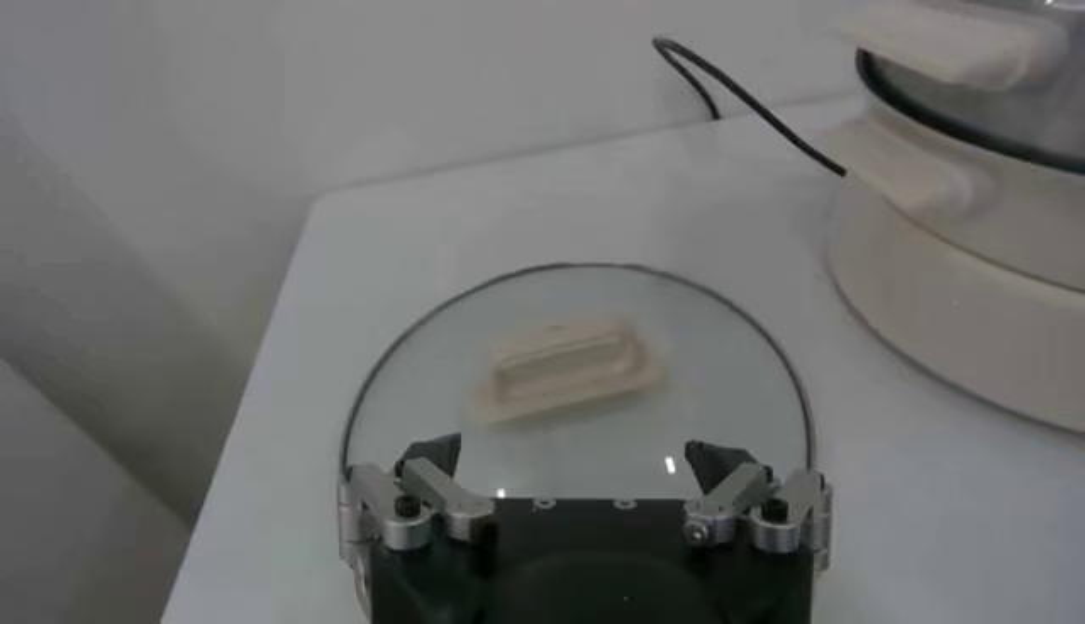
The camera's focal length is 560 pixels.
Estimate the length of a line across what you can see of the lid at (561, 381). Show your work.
True span ≈ 27.6 cm
Edge pixels: (367, 381), (797, 381)
Span in the image = 797 − 367 = 430 px
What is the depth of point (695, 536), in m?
0.144
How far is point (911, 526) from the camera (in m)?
0.267
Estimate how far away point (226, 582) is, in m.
0.293
